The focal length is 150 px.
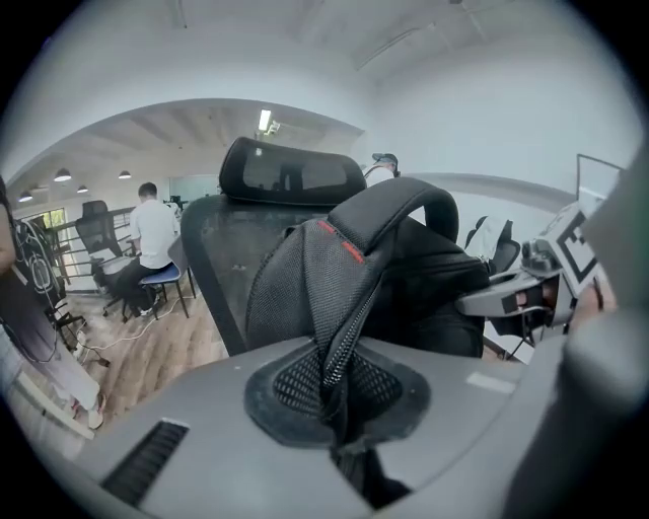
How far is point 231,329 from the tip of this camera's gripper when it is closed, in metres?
0.283

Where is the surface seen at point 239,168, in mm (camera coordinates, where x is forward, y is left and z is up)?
(255, 170, 178)

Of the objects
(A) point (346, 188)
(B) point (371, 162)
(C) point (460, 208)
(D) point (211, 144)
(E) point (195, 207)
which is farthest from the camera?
(D) point (211, 144)

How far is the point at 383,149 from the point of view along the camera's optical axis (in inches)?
67.75

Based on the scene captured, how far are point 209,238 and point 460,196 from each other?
188.2cm

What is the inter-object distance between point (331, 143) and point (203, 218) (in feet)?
11.720

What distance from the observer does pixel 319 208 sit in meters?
0.399

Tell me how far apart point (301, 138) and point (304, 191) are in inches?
173.25

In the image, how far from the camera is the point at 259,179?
0.293 meters

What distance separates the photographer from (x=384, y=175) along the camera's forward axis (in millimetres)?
1155

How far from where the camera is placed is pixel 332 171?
38.0 cm

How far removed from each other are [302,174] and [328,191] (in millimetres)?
79

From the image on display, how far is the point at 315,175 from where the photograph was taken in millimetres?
367

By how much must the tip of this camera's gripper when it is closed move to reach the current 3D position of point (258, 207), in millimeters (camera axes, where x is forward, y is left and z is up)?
(205, 158, 167)

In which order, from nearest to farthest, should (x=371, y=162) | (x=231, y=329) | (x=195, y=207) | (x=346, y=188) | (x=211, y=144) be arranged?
(x=195, y=207) < (x=231, y=329) < (x=346, y=188) < (x=371, y=162) < (x=211, y=144)

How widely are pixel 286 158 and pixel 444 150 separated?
170.0cm

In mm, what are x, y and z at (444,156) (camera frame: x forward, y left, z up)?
(1114, -1173, 1005)

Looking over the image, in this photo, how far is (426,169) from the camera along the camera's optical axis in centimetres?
132.0

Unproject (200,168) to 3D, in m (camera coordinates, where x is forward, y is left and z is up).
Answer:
(3.800, 4.162, 2.982)

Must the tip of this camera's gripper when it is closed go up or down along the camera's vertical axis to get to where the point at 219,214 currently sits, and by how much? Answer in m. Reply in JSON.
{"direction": "up", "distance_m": 0.144}

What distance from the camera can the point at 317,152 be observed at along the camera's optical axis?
382 mm

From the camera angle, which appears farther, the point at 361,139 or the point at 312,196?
the point at 361,139

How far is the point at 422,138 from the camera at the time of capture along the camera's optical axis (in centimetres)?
125.6

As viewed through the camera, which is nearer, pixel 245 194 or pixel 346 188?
pixel 245 194

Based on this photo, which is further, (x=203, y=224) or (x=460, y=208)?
(x=460, y=208)

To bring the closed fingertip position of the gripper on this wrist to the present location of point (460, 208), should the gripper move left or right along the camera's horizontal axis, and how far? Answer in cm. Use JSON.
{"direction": "right", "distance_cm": 131.9}

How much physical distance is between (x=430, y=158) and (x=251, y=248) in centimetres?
187.3
